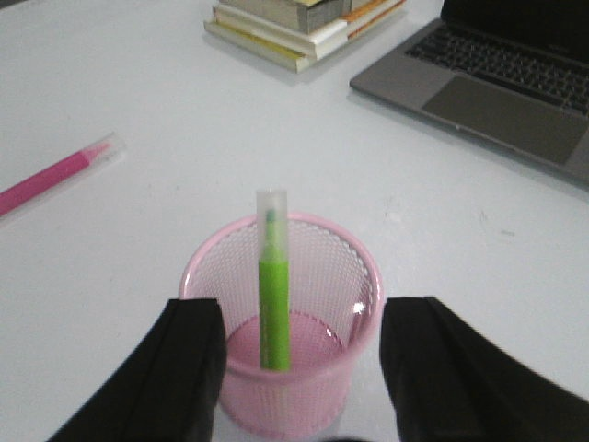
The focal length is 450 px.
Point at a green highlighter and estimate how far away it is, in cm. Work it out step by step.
Position in the image: (272, 223)
Edges: (259, 280), (288, 280)
Apparent size = 288 − 259 = 29 px
Real size ≈ 1.2 cm
Distance from the camera = focal length × real size / apparent size = 450 × 1.2 / 29 = 18.6 cm
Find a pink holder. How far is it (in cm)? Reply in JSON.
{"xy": [317, 319], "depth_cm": 28.1}
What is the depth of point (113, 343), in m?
0.284
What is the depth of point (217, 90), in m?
0.480
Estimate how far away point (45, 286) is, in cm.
31.1
